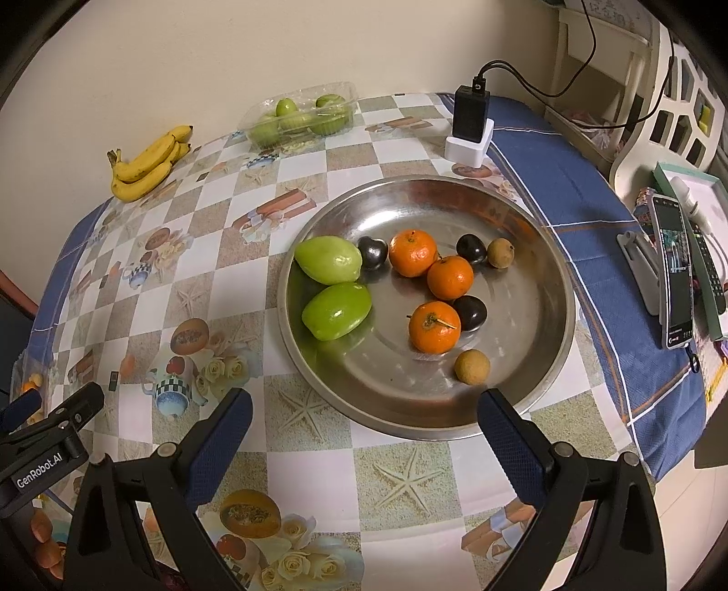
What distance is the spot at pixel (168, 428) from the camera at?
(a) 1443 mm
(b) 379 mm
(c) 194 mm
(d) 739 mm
(c)

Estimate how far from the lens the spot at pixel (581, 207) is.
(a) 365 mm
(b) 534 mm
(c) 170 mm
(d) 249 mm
(d)

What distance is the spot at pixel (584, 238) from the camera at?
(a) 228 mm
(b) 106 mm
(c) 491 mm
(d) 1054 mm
(a)

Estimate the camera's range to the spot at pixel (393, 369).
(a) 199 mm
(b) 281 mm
(a)

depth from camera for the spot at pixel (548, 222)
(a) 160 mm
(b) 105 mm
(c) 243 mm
(c)

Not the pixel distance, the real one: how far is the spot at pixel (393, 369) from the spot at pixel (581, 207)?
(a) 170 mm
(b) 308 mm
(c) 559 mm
(b)

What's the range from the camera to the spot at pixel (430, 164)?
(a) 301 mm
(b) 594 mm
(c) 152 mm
(a)

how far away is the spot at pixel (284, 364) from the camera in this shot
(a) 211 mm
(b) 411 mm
(a)

